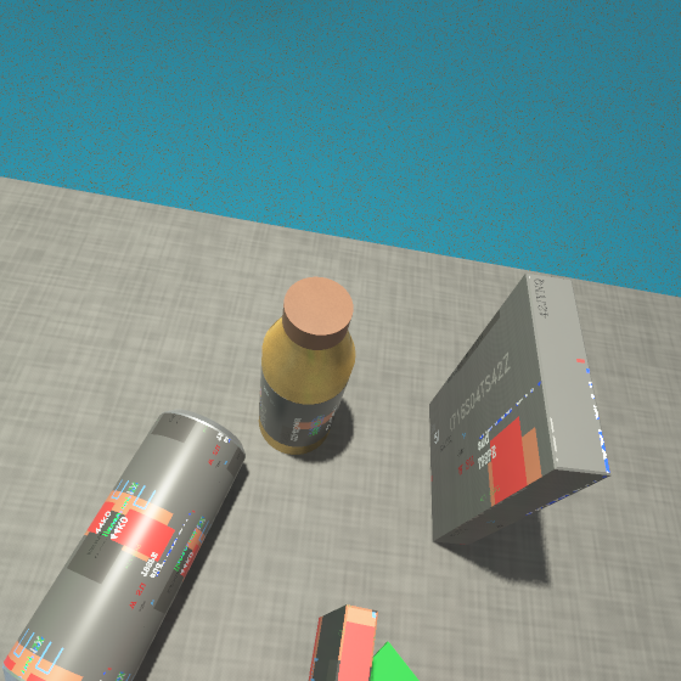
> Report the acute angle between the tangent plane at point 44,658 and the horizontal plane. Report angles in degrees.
13
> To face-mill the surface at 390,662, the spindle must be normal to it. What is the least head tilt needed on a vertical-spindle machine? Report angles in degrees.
0
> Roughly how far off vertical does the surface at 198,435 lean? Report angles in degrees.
81
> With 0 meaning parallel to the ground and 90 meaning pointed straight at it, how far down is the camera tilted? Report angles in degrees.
58
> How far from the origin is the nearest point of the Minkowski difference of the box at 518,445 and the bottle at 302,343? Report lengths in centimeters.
6.5
